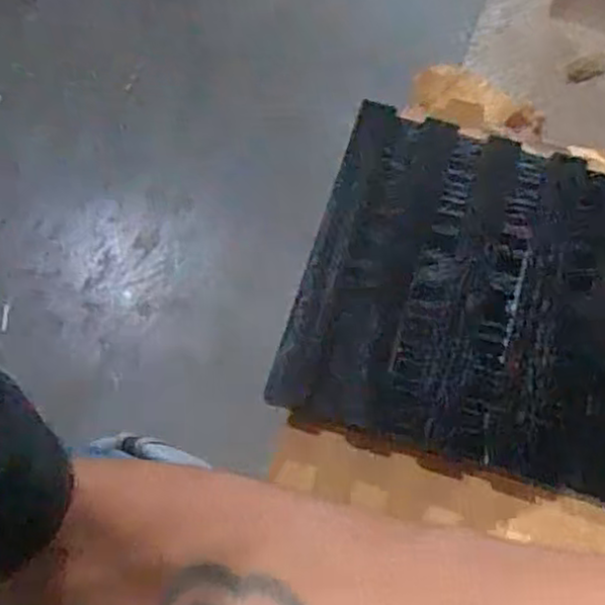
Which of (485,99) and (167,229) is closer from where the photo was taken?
(485,99)

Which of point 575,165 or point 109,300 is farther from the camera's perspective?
point 109,300

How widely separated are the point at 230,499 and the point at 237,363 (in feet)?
1.581

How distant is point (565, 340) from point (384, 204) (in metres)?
0.116

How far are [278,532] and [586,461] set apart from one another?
0.160m

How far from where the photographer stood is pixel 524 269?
0.384 metres

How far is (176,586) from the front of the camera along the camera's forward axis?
0.963 ft

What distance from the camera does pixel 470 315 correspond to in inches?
14.87

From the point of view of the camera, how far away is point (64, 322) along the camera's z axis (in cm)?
80.0

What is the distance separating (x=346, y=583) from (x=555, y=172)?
24.8 cm

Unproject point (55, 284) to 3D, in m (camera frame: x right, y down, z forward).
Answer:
(-0.268, -0.020, 0.816)

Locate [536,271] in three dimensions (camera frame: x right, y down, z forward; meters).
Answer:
(0.124, -0.016, 0.384)

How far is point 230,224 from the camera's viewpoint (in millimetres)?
841

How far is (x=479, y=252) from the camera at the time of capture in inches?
15.26

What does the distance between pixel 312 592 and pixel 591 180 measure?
0.861 feet

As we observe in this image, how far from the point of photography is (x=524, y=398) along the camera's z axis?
0.363m

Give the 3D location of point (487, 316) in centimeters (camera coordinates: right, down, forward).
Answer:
(9.5, 0.7, 37.7)

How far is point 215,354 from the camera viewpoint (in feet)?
2.581

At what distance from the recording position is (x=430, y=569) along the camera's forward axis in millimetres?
269

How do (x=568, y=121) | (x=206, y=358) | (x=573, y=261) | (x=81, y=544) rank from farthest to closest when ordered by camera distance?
1. (x=206, y=358)
2. (x=568, y=121)
3. (x=573, y=261)
4. (x=81, y=544)

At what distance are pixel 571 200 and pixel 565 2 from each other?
20.6cm

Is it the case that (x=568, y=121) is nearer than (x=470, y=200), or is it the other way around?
(x=470, y=200)

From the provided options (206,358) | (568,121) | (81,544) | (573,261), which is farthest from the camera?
(206,358)
